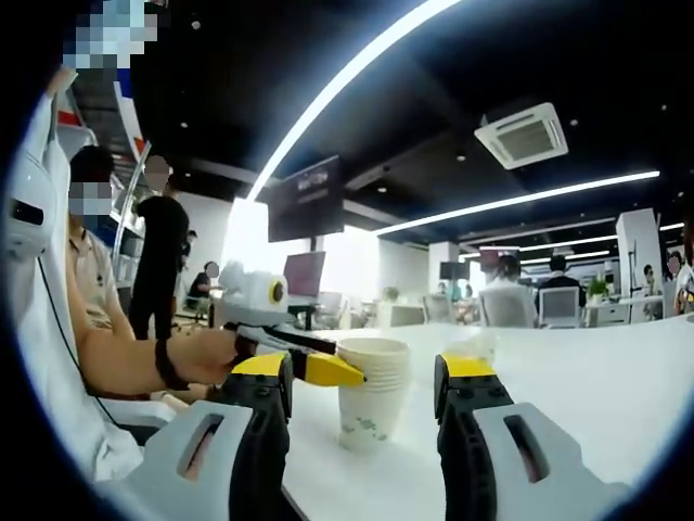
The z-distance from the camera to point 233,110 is 2210 mm.
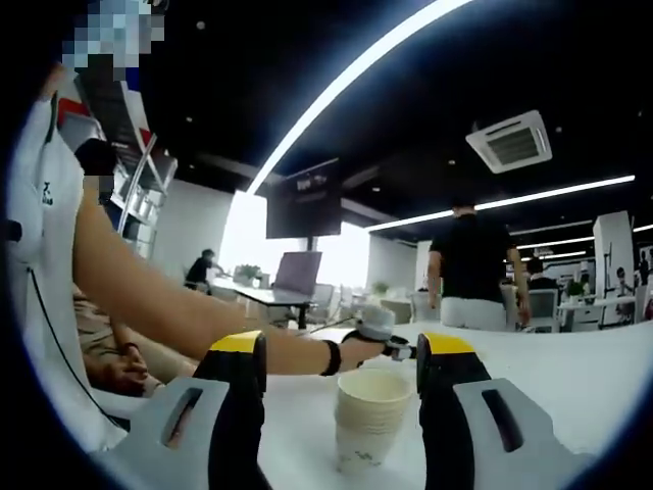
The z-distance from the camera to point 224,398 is 55 mm.
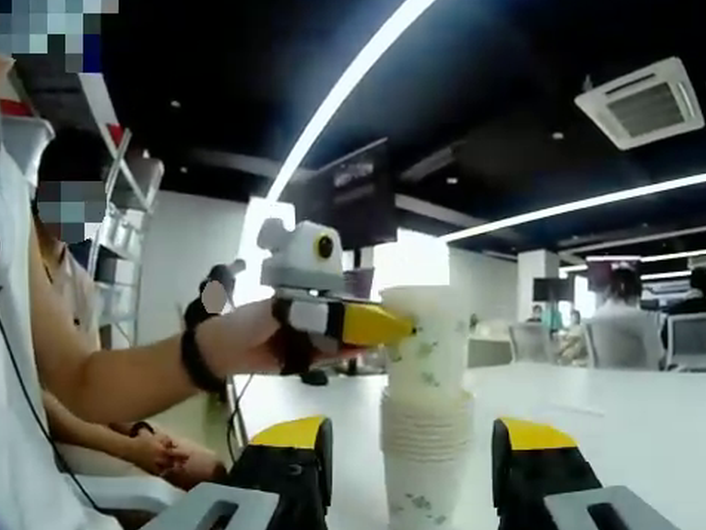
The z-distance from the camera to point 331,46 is 2137 mm.
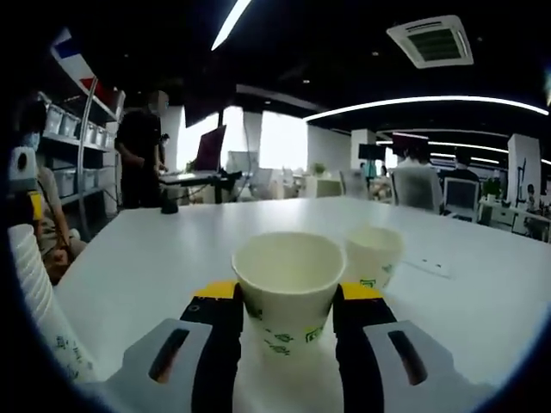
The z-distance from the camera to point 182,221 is 476 mm.
